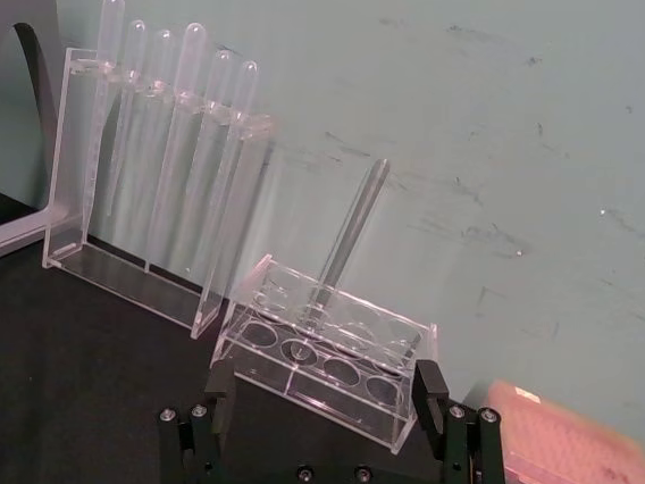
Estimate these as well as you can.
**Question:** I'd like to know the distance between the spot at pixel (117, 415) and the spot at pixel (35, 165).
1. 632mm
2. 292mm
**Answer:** 2

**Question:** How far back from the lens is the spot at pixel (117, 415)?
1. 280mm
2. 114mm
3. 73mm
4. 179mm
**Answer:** 1

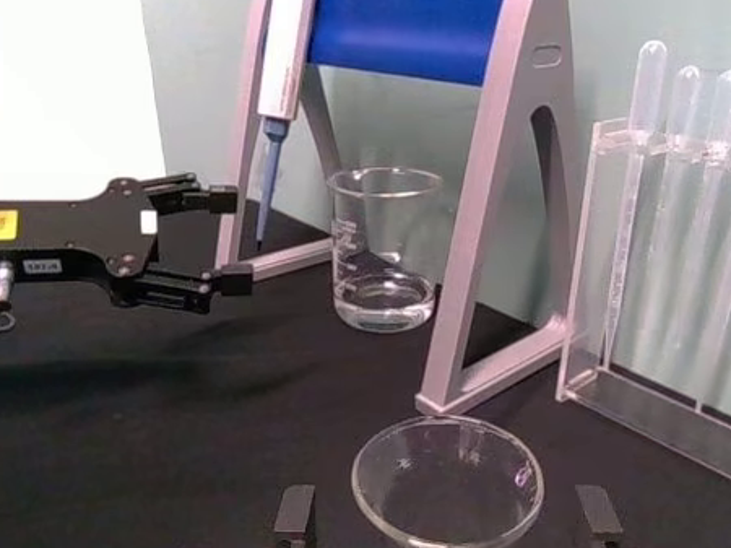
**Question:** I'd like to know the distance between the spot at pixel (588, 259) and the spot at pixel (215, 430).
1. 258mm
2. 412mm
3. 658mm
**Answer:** 1

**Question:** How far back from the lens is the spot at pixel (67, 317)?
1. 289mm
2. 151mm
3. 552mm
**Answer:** 3

